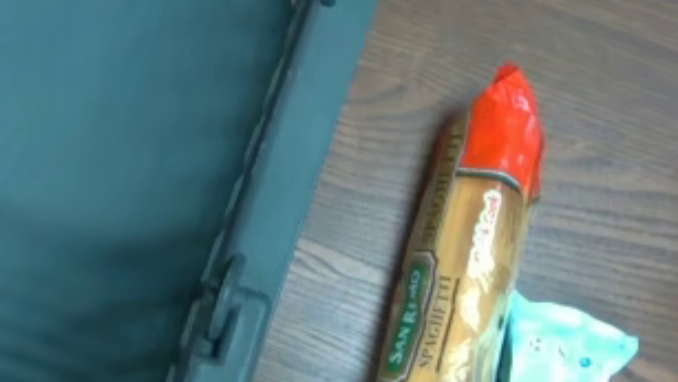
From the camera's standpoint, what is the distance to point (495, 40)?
1.661ft

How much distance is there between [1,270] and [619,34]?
0.44 m

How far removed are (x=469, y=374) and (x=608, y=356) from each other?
9.5 cm

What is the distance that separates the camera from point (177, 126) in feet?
1.43

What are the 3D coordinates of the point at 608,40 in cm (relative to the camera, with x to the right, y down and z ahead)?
(18.2, -10.2, 51.9)

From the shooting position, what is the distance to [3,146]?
41.8 cm

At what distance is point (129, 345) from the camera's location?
0.41 m

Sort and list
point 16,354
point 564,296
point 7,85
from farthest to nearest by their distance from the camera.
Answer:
1. point 564,296
2. point 7,85
3. point 16,354

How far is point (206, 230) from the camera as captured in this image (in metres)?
0.42

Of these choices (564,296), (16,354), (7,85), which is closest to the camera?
(16,354)

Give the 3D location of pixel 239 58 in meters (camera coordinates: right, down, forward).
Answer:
(-0.063, -0.082, 0.451)

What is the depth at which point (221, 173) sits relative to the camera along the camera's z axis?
1.423 feet

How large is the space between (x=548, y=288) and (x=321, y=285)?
14.7cm

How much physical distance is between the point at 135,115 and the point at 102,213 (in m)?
0.06

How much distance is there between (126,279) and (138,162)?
71 millimetres

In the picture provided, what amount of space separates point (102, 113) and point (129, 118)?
0.054 feet

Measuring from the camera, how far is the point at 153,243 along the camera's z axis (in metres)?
0.42

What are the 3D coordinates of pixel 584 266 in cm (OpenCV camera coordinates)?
(15.7, 5.0, 48.2)

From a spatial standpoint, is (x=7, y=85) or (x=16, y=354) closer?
(x=16, y=354)

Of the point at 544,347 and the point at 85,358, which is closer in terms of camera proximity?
the point at 85,358

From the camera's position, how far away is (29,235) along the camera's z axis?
16.11 inches

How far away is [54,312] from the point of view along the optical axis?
0.40 meters

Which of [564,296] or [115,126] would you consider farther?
[564,296]
